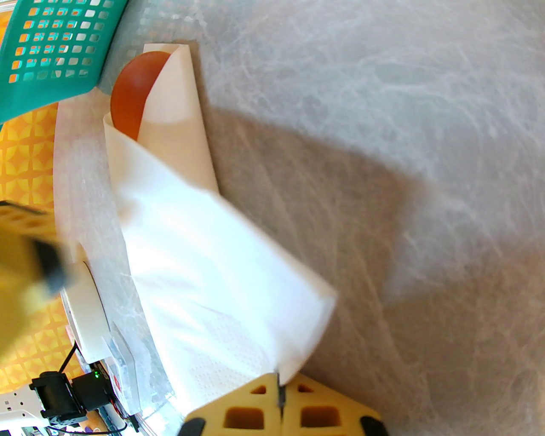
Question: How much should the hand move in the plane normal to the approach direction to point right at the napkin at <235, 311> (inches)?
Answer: Left by 0.6 in, up by 0.9 in

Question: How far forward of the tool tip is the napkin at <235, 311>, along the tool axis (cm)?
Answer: 1.1 cm

